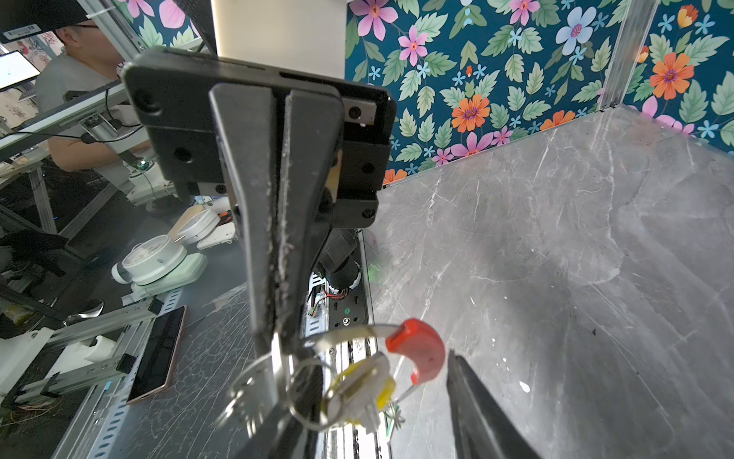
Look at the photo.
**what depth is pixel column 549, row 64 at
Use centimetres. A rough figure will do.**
64 centimetres.

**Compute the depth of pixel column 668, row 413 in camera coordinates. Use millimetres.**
288 millimetres.

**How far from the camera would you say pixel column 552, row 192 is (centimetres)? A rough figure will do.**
53 centimetres.

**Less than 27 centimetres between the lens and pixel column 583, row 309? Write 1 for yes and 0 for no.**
0

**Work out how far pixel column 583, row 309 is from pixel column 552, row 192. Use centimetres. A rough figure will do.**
24 centimetres.

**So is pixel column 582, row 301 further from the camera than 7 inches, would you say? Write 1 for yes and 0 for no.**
1

